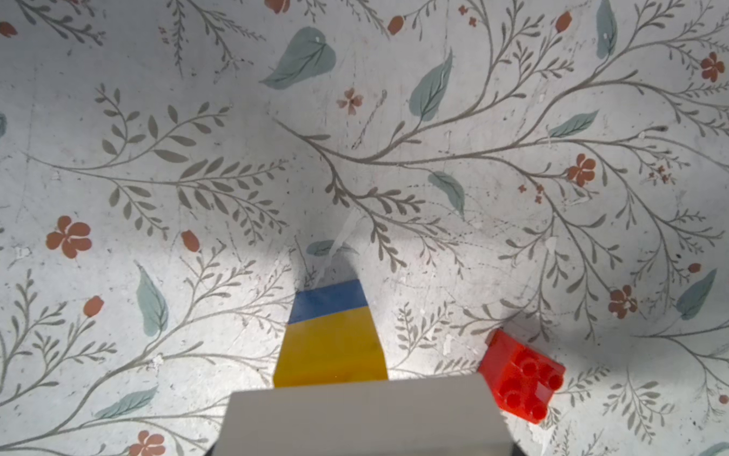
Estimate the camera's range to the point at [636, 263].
20.5 cm.

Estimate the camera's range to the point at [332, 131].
16.8 cm.

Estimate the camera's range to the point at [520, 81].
18.2 cm.

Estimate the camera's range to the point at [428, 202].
17.9 cm.

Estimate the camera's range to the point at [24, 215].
14.8 cm.

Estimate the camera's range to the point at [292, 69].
16.2 cm.

